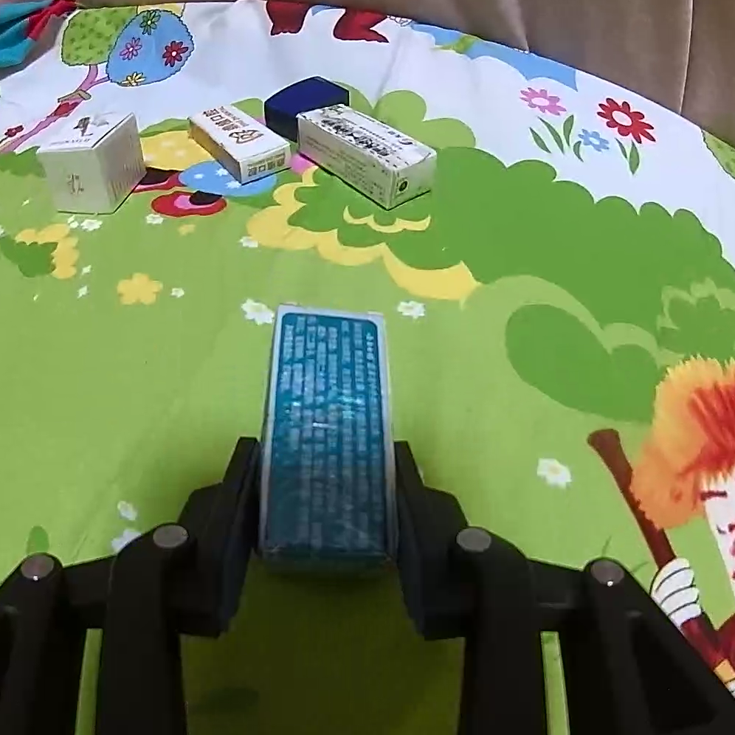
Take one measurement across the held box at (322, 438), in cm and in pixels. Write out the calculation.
True size: about 3.2 cm
Edges: (262, 437), (392, 440)
Apparent size = sqrt((392 - 262)^2 + (440 - 437)^2) = 130 px
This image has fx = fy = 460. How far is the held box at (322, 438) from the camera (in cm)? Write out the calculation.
Depth = focal length * true size / apparent size = 460 * 3.2 / 130 = 11.3 cm
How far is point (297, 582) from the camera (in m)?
0.106
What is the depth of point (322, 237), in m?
0.196
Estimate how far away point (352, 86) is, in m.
0.278
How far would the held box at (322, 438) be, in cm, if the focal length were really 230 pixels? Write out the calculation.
Depth = focal length * true size / apparent size = 230 * 3.2 / 130 = 5.7 cm
